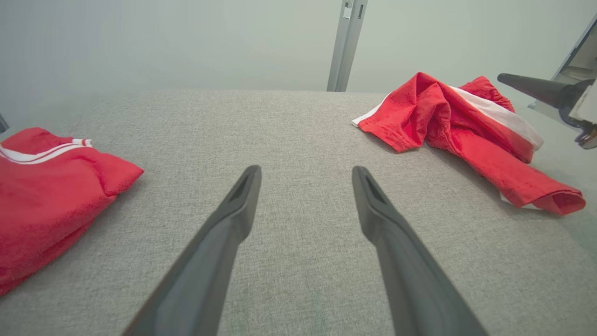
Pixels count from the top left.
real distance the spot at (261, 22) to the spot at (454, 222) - 62 centimetres.
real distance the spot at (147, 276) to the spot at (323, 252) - 13 centimetres.
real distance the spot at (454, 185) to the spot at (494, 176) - 4 centimetres.
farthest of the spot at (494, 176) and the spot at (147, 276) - The spot at (494, 176).
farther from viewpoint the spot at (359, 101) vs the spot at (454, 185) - The spot at (359, 101).
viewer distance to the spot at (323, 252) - 18 centimetres.
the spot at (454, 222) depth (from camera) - 22 centimetres.
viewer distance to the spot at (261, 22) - 60 centimetres.
